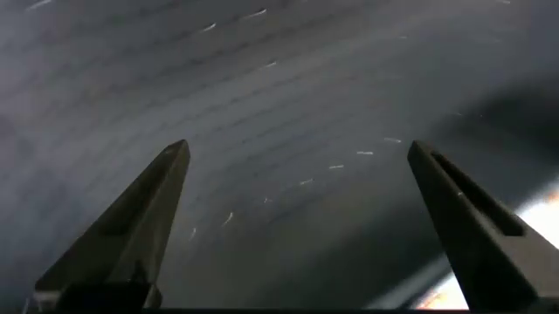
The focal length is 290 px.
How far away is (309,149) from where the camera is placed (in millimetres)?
385

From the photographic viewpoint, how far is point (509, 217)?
80 mm

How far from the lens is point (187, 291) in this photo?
1.143ft

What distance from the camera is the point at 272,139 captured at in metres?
0.36

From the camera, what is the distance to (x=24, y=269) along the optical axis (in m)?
0.32

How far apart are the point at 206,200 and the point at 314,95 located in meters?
0.19

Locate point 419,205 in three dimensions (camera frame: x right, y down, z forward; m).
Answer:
(0.192, 0.055, 0.376)

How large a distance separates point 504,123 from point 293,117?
39.5cm

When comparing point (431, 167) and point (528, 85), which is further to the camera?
point (528, 85)

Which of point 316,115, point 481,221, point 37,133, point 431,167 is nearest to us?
point 481,221

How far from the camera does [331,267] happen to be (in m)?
0.33

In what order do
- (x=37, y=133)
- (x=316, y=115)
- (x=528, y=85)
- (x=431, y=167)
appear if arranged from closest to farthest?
(x=431, y=167)
(x=37, y=133)
(x=316, y=115)
(x=528, y=85)

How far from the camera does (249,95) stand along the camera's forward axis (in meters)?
0.32

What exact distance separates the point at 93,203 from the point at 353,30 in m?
0.36

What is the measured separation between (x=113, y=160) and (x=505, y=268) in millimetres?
332

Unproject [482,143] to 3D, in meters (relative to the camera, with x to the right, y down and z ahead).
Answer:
(0.336, -0.035, 0.453)

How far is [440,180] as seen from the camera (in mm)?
100

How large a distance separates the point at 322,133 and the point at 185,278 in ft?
0.86

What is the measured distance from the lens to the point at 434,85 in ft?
1.39

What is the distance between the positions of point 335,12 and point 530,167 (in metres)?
0.35

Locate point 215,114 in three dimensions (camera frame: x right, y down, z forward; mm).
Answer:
(-69, -56, 319)

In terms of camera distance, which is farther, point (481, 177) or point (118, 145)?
point (481, 177)

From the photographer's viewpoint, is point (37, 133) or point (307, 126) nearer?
point (37, 133)
